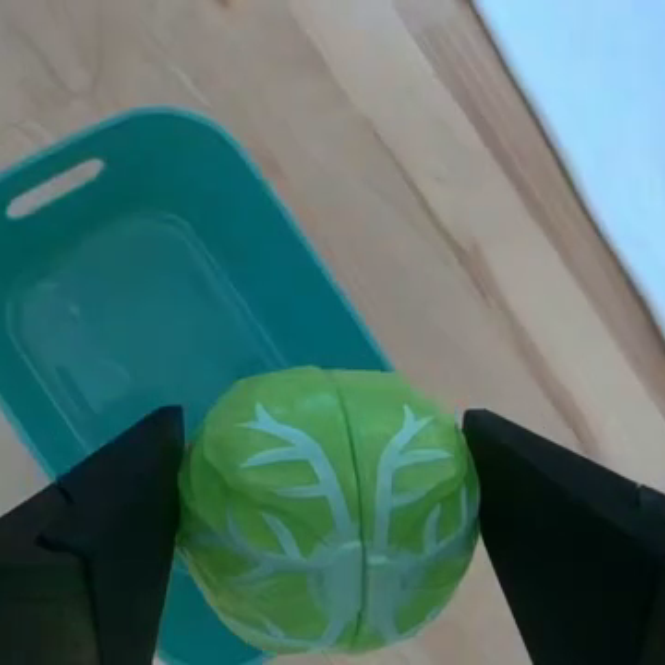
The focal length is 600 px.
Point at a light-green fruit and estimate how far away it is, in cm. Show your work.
Location: (329, 508)
Edge pixels: (181, 510), (477, 510)
Span in pixels = 477 - 181 = 296 px
Physical span ≈ 4.6 cm
Distance from the camera = focal length · physical span / span in pixels = 600 · 4.6 / 296 = 9.3 cm
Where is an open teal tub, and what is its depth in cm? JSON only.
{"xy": [120, 333], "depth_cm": 22.1}
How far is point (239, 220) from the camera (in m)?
0.204
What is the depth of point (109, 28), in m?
0.240
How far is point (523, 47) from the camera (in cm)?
28.4
